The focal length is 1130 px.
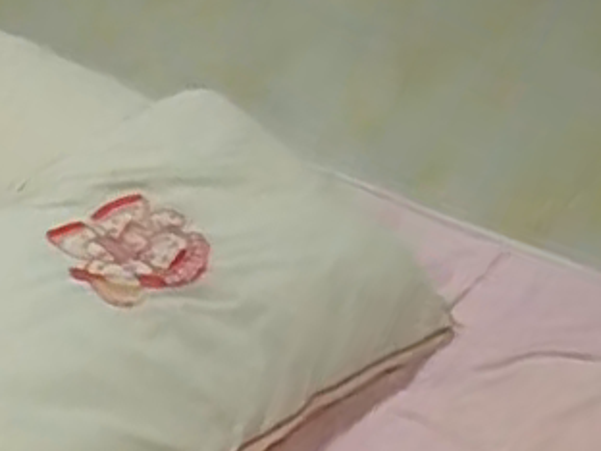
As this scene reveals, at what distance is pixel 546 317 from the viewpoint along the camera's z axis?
1.30m

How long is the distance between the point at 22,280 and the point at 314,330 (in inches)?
12.49

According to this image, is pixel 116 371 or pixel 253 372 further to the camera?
pixel 253 372

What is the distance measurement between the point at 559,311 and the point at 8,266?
2.098 ft

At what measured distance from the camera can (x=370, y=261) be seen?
121.1 centimetres

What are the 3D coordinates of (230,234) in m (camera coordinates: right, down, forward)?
(-0.070, 0.009, 1.128)

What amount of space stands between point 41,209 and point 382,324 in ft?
1.24

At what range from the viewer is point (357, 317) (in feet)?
3.89

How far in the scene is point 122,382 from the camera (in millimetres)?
975

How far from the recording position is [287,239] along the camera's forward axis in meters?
1.15

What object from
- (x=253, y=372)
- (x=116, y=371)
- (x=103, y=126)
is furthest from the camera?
(x=103, y=126)

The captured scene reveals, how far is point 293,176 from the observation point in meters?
1.20

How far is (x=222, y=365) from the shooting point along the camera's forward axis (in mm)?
1073

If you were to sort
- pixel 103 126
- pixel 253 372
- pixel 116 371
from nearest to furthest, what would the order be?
pixel 116 371 < pixel 253 372 < pixel 103 126

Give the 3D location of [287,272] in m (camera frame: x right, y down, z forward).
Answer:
(-0.013, 0.047, 1.127)

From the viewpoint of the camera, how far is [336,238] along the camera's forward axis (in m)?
1.18

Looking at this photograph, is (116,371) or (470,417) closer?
(116,371)

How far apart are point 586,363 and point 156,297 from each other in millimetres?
496

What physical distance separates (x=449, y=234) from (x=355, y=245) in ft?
0.94

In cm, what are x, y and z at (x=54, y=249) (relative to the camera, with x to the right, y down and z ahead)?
(-22.9, 2.2, 103.9)

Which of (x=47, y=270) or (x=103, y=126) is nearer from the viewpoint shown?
(x=47, y=270)

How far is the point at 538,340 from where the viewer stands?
1281mm

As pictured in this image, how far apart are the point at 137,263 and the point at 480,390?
0.42 m
